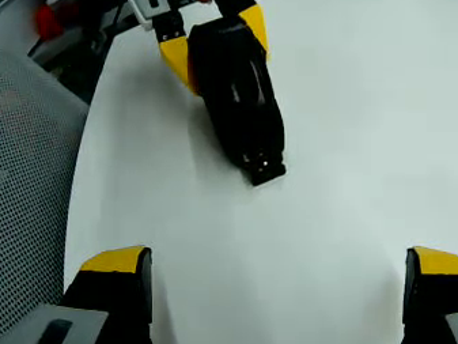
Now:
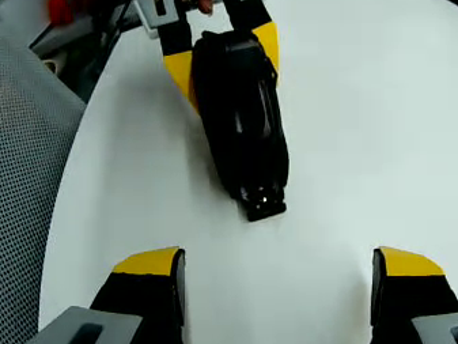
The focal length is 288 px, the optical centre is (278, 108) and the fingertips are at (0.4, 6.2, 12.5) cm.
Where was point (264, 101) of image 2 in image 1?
[257, 75]
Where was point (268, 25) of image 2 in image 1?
[254, 7]
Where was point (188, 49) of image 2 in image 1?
[182, 35]
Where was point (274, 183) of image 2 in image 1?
[272, 148]
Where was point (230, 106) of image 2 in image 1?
[227, 78]
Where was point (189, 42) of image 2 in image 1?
[182, 30]
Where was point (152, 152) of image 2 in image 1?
[158, 137]
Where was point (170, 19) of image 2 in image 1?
[163, 10]
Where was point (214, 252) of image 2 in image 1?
[220, 221]
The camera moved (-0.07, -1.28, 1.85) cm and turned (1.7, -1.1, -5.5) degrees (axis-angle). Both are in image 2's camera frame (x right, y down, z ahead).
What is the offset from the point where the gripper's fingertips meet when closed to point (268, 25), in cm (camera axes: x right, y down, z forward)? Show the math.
In image 1: (254, 7)
Lens distortion: small
Without the rotation = (254, 7) rotated by (-1.7, 1.1, 5.5) degrees = (269, 15)
Parallax in y = 15 − 25 = -10 px
Pixels from centre = 15 − 108 = -93 px
Depth = (focal length × move down − pixels from centre × move ahead) ÷ parallax = (288 × (-1.28) − (-93) × 1.85) ÷ (-10) = (-368.64 − (-172.05)) ÷ (-10) = -196.59 ÷ (-10) = 19.7 cm
Right of the camera = (x − centre x) × depth ÷ focal length = (268 − 278) × 19.7 ÷ 288 = -0.7 cm
Down from the camera = (y − centre y) × depth ÷ focal length = (25 − 108) × 19.7 ÷ 288 = -5.7 cm
From the fingertips = (right, down, depth) − fingertips = (-0.7, -5.7, 19.7) − (0.4, 6.2, 12.5) = (-1.1, -11.9, 7.2) cm
Between the fingers? no
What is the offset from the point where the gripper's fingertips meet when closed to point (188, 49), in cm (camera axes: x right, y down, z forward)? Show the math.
In image 1: (182, 35)
Lens distortion: too large to triangulate
Depth ≈ 18.7 cm
Right of the camera ≈ -6.2 cm
Down from the camera ≈ -4.0 cm
From the fingertips = (right, down, depth) − fingertips = (-6.2, -4.0, 18.7) − (0.4, 6.2, 12.5) = (-6.6, -10.2, 6.2) cm
Between the fingers? no
